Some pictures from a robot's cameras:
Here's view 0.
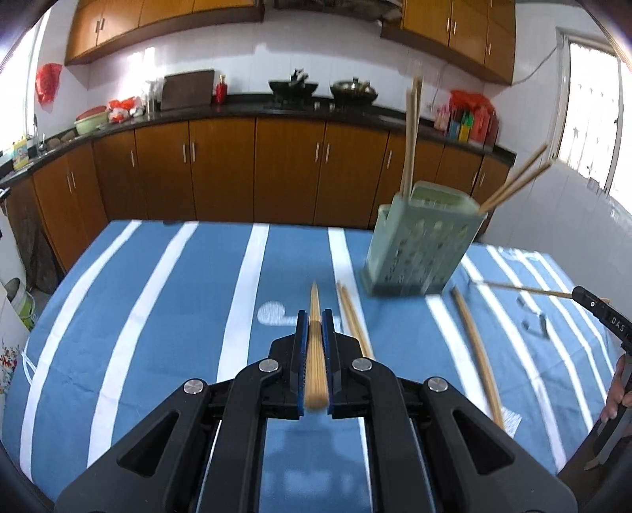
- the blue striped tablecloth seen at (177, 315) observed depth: 24.8 cm
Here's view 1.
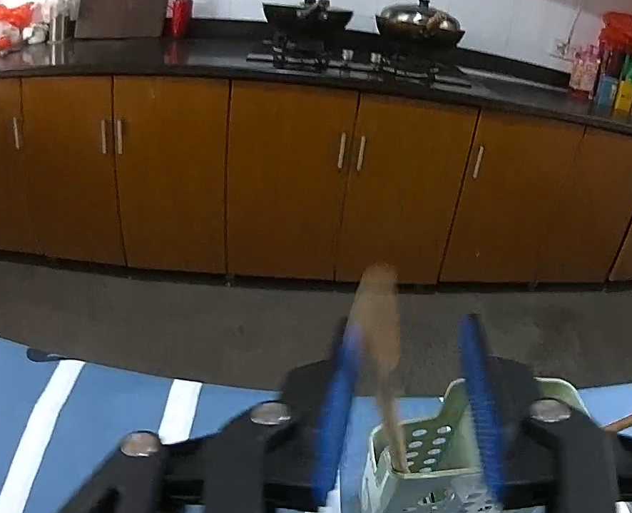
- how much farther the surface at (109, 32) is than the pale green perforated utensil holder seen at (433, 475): 129.7 cm
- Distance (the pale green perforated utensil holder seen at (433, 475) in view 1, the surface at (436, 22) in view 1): 141.0 cm
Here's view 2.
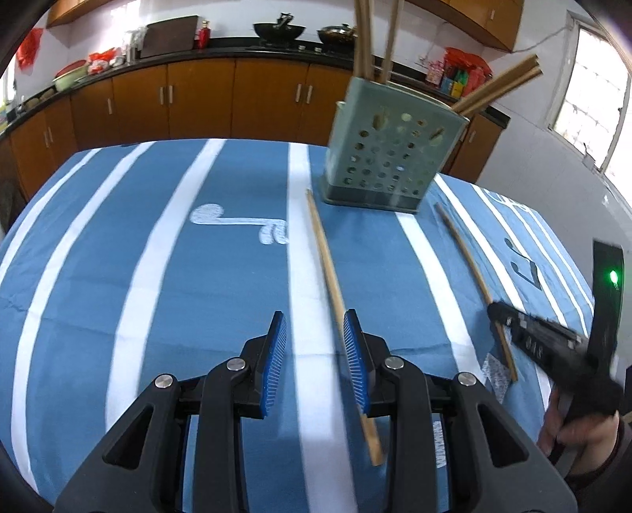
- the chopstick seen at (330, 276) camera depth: 19.6 cm
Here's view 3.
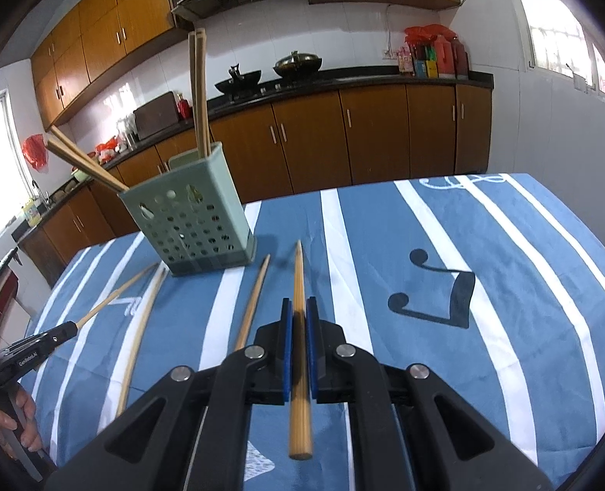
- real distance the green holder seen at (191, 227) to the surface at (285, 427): 22.6 cm
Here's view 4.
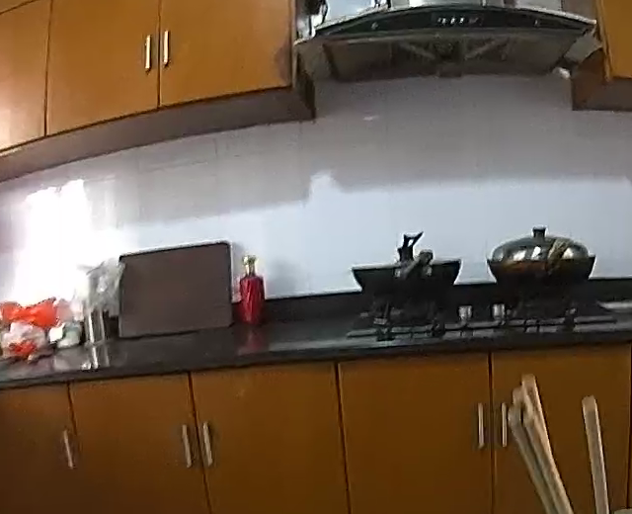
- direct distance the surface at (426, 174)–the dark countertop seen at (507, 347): 79.0 cm
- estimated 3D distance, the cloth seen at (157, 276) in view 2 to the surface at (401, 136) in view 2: 25.5 cm
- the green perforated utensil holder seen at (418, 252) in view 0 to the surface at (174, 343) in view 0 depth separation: 5.7 cm
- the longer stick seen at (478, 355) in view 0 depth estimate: 24.3 cm
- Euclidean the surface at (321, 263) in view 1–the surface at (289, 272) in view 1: 11.6 cm
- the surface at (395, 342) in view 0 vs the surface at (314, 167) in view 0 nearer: the surface at (395, 342) in view 0
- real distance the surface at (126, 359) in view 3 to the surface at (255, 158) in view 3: 130.3 cm
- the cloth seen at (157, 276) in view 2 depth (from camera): 16.6 cm
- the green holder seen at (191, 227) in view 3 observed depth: 25.3 cm
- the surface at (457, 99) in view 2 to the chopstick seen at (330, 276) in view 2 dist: 170.9 cm
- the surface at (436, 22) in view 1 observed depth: 125.8 cm
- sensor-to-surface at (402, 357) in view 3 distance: 16.8 cm
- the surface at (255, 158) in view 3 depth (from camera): 132.8 cm
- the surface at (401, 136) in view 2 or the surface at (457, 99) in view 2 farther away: the surface at (457, 99) in view 2
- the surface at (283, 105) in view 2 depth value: 113.3 cm
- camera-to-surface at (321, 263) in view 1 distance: 152.7 cm
